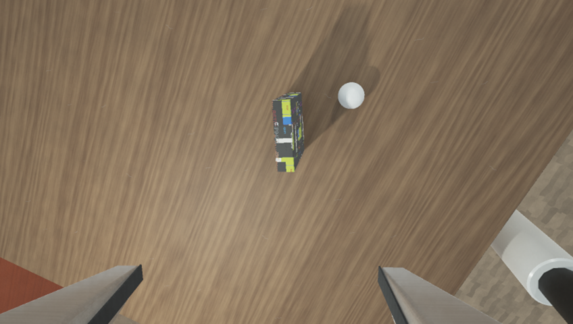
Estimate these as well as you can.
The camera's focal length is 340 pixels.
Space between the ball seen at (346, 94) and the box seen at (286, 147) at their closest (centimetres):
5.9
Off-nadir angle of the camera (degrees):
19
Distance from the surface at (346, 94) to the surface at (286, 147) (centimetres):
13.1
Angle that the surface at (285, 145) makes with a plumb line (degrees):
90
